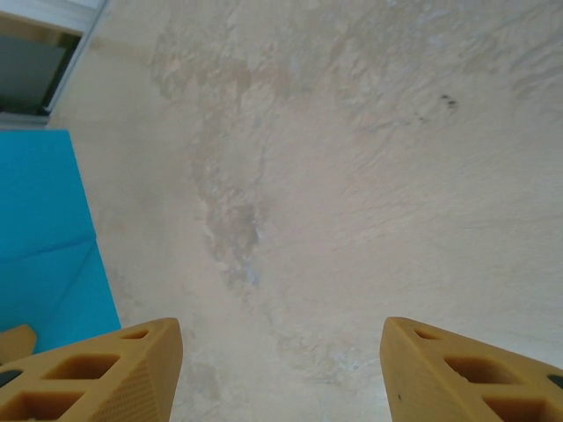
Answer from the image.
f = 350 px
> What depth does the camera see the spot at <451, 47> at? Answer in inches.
7.4 inches
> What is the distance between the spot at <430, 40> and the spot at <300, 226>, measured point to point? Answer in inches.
6.0 inches
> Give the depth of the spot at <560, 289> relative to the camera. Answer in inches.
6.6 inches
